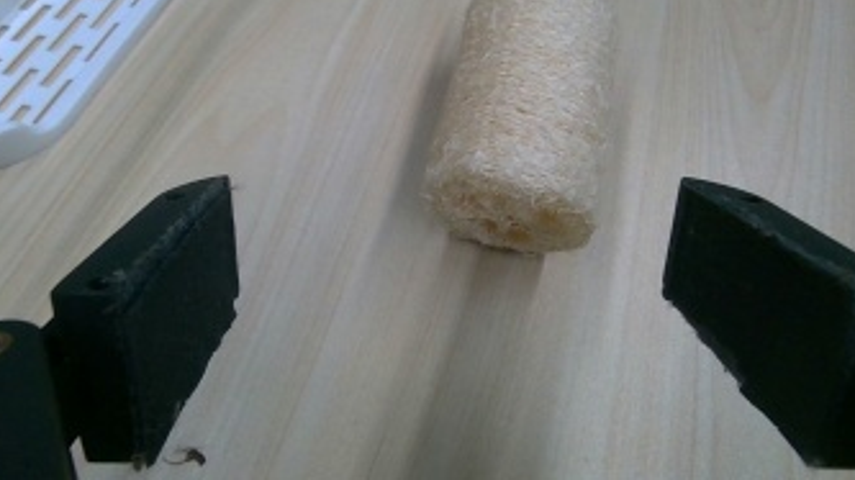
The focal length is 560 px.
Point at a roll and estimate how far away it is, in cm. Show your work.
Location: (522, 109)
Edges: (444, 98), (605, 118)
Apparent span = sqrt((605 - 444)^2 + (118 - 98)^2) = 162 px
True span ≈ 4.4 cm
Depth = focal length * true span / apparent span = 560 * 4.4 / 162 = 15.2 cm
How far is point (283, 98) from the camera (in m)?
0.21
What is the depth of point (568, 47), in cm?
15.5
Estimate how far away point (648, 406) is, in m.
0.15
